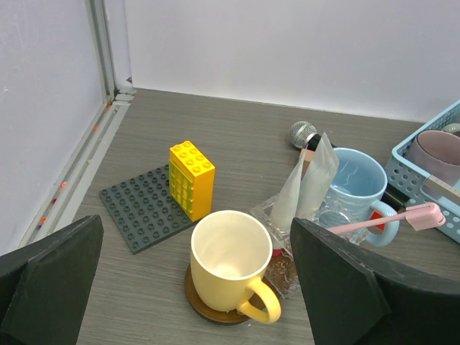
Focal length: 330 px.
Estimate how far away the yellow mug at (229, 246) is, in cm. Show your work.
True size ≈ 10.9 cm
Edges: (225, 210), (238, 310)
Size in the image = √((238 - 225)² + (310 - 210)²) = 101 px
Distance = focal length × true size / size in the image = 330 × 10.9 / 101 = 35.6 cm
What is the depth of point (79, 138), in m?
0.665
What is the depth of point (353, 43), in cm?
63.4
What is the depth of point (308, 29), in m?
0.627
